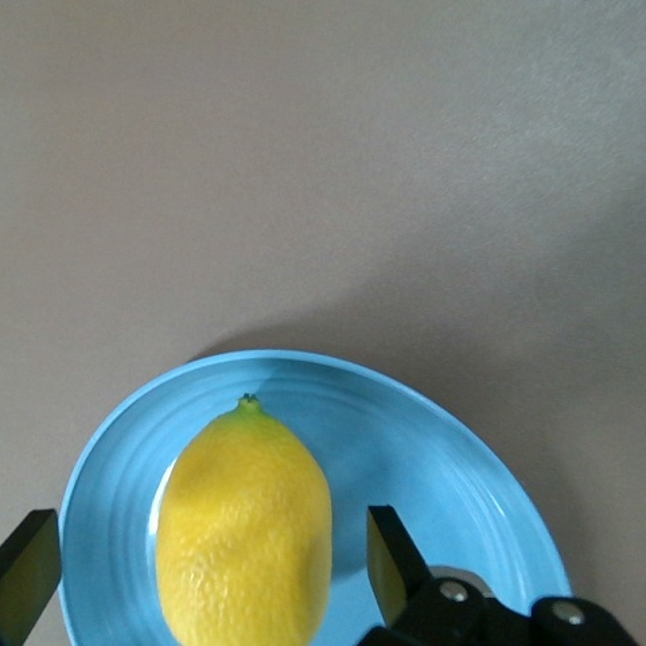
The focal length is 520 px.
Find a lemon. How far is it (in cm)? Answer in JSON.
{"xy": [246, 526], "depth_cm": 15.0}
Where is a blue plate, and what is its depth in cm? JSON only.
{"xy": [448, 471], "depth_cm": 18.2}
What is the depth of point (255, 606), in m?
0.144
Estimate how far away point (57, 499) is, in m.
0.247
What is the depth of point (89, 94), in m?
0.224
